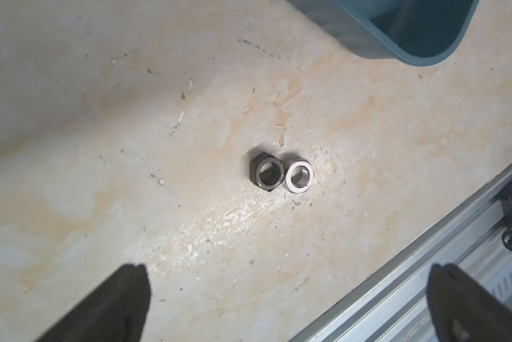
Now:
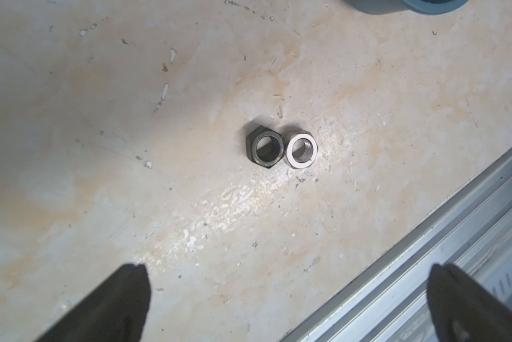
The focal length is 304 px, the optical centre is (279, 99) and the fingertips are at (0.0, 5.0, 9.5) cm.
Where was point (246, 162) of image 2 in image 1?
[249, 185]
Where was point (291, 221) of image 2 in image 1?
[285, 241]
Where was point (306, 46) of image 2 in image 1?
[307, 83]
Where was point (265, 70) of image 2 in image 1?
[271, 102]
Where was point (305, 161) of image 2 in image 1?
[302, 186]
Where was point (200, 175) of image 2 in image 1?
[207, 194]
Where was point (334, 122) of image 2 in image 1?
[329, 151]
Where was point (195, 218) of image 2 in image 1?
[199, 234]
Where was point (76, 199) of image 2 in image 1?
[93, 211]
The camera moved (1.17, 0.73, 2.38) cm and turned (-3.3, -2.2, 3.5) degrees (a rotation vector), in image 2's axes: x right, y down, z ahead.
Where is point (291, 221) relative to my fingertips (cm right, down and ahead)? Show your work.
Match in image 1: (285, 241)
Lens distortion: small
Without the rotation = (285, 241) rotated by (3.3, 2.2, -3.5) degrees = (304, 220)
Disparity in x = 304 - 291 = 13 px
Pixels from centre = 304 - 279 = 25 px
Depth = (focal length · move right - pixels from centre · move ahead) / disparity = (304 · 1.17 - 25 · 2.38) / 13 = (355.68 - 59.5) / 13 = 296.18 / 13 = 22.8 cm
Right of the camera ≈ 0.9 cm
Down from the camera ≈ 8.5 cm
Offset = (right, down, depth) - fingertips = (0.9, 8.5, 22.8) - (0.0, 5.0, 9.5) = (0.9, 3.5, 13.3) cm
Between the fingers? no
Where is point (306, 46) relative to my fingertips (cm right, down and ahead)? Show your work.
Match in image 1: (307, 83)
Lens distortion: small, but non-square pixels can throw off triangulation
Estimated depth ≈ 22.0 cm
Right of the camera ≈ 2.0 cm
Down from the camera ≈ -3.6 cm
Offset = (right, down, depth) - fingertips = (2.0, -3.6, 22.0) - (0.0, 5.0, 9.5) = (2.0, -8.6, 12.5) cm
Between the fingers? no
